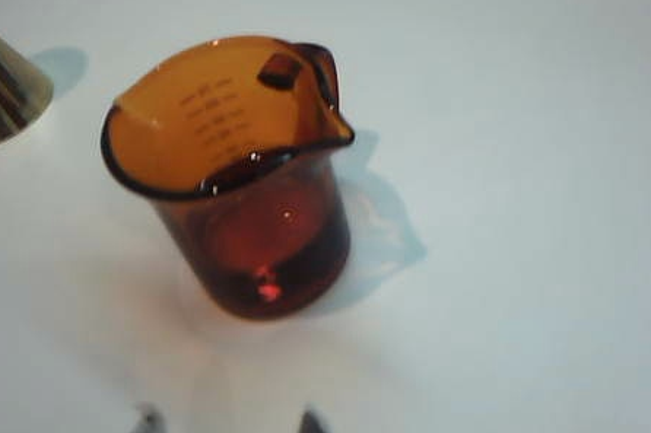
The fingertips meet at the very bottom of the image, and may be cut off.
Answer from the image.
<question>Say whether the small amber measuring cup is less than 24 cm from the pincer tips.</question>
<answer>yes</answer>
